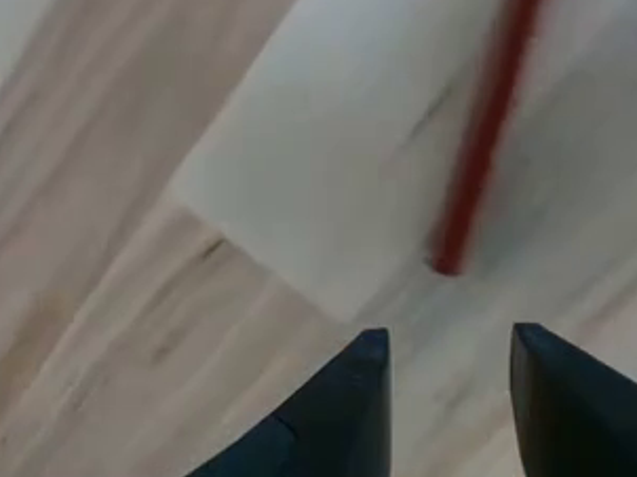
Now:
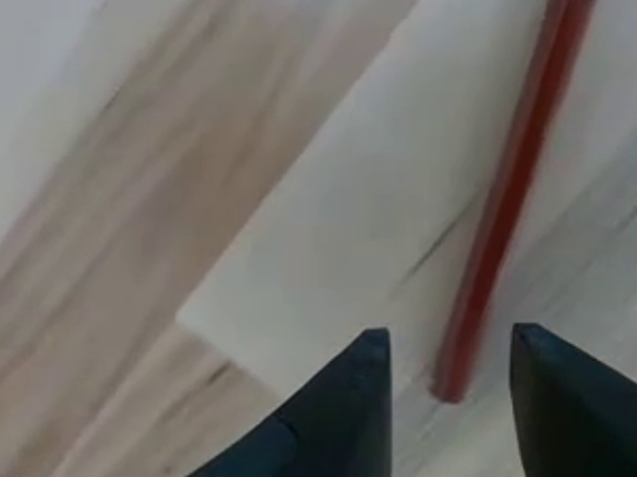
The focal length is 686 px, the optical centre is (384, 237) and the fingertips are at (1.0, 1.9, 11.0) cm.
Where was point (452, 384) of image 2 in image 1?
[451, 257]
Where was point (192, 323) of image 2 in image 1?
[182, 197]
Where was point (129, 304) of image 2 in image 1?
[117, 178]
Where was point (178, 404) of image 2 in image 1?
[172, 281]
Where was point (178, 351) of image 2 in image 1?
[168, 227]
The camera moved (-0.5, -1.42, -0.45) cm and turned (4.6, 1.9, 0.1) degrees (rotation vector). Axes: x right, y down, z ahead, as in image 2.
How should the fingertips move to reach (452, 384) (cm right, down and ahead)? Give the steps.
Match in image 1: (451, 257)
Lens distortion: small
Without the rotation = (451, 257) rotated by (-4.6, -1.9, -0.1) degrees = (428, 312)
Parallax in y = 312 - 384 = -72 px
Pixels from centre = 312 - 237 = 75 px
Depth = (focal length * move down - pixels from centre * move ahead) / parallax = (686 * (-1.42) - 75 * (-0.45)) / (-72) = (-974.12 - (-33.75)) / (-72) = -940.37 / (-72) = 13.1 cm
Right of the camera = (x - centre x) * depth / focal length = (452 - 384) * 13.1 / 686 = 1.3 cm
Down from the camera = (y - centre y) * depth / focal length = (384 - 237) * 13.1 / 686 = 2.8 cm
From the fingertips = (right, down, depth) - fingertips = (1.3, 2.8, 13.1) - (1.0, 1.9, 11.0) = (0.3, 0.9, 2.1) cm
Is that point where the fingertips would close? no
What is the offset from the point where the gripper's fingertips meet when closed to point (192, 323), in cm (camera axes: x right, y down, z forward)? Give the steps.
Match in image 1: (182, 197)
Lens distortion: small
Without the rotation = (182, 197) rotated by (-4.6, -1.9, -0.1) degrees = (157, 252)
Parallax in y = 252 - 323 = -71 px
Pixels from centre = 252 - 237 = 15 px
Depth = (focal length * move down - pixels from centre * move ahead) / parallax = (686 * (-1.42) - 15 * (-0.45)) / (-71) = (-974.12 - (-6.75)) / (-71) = -967.37 / (-71) = 13.6 cm
Right of the camera = (x - centre x) * depth / focal length = (192 - 384) * 13.6 / 686 = -3.8 cm
Down from the camera = (y - centre y) * depth / focal length = (323 - 237) * 13.6 / 686 = 1.7 cm
From the fingertips = (right, down, depth) - fingertips = (-3.8, 1.7, 13.6) - (1.0, 1.9, 11.0) = (-4.8, -0.2, 2.6) cm
Is that point where the fingertips would close? no
